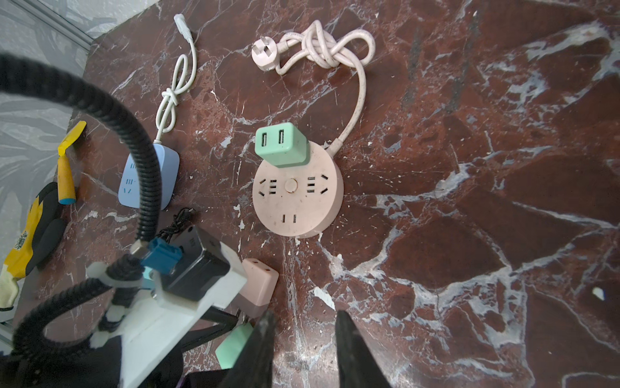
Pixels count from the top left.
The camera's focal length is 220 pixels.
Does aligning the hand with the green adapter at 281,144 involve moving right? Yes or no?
No
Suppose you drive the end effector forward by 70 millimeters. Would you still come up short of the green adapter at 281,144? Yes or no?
Yes
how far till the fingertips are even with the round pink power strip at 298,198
About 0.141 meters
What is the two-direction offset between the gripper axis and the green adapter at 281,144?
0.016 meters to the left, 0.038 meters up
